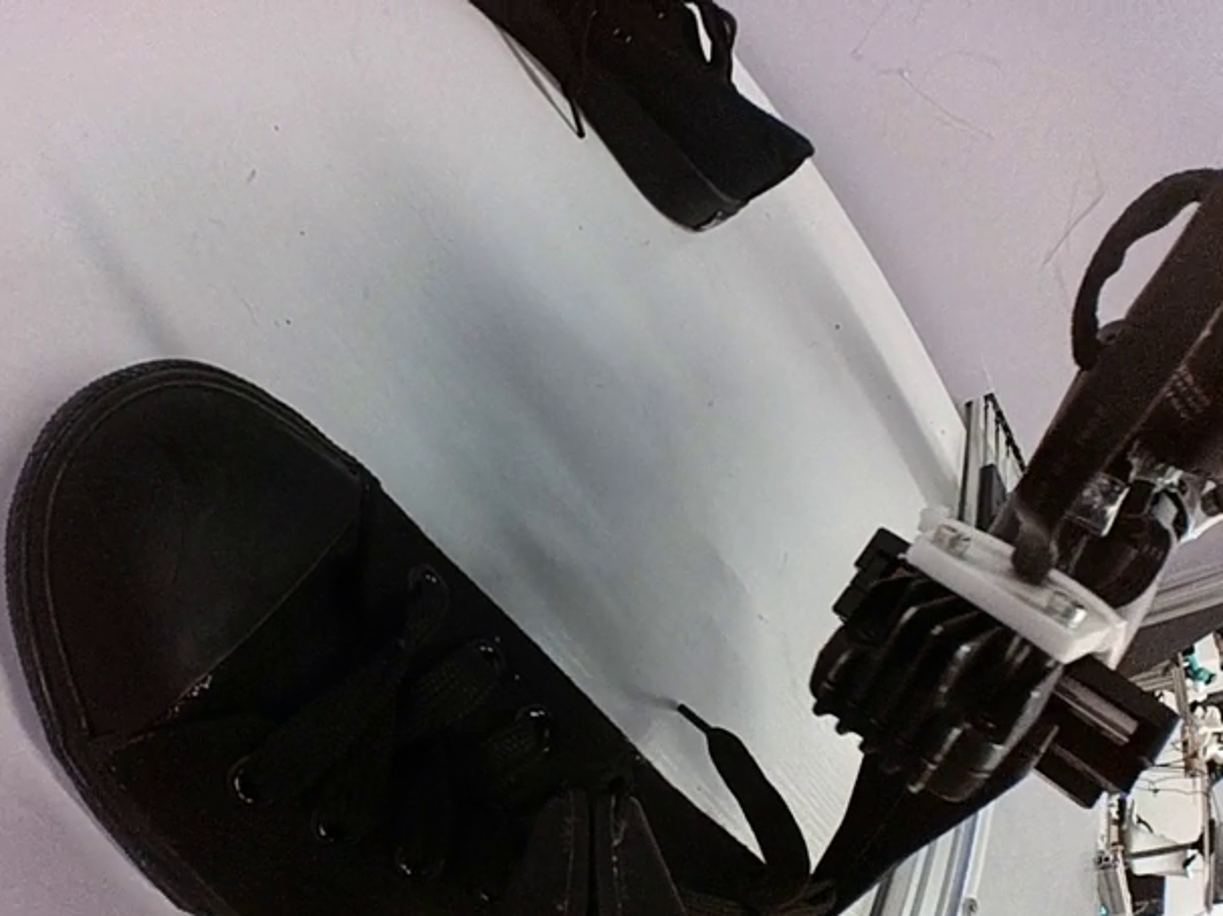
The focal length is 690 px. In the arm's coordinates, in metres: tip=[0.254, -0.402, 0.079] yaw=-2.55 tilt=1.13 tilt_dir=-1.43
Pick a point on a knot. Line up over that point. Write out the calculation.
Knot: at (782, 890)
Where the gripper would land: (505, 816)
Error right in the picture ≈ 0.063 m
Error up in the picture ≈ -0.019 m
Picture right, in the arm's axes = (cos(yaw), sin(yaw)) = (cos(-2.55), sin(-2.55)) = (-0.830, -0.558)
Picture up, in the arm's axes = (-sin(yaw), cos(yaw)) = (0.558, -0.830)
Move = error right × picture right + error up × picture up = 0.063 × (-0.830, -0.558) + (-0.019) × (0.558, -0.830) = (-0.063, -0.019) m
Target = tip + move = (0.254, -0.402) + (-0.063, -0.019) = (0.191, -0.421) m
Distance to move = √((-0.063)² + (-0.019)²) = 0.066 m
Lined up to begin with (within 0.02 m)? 0.066 ≥ 0.02, so no
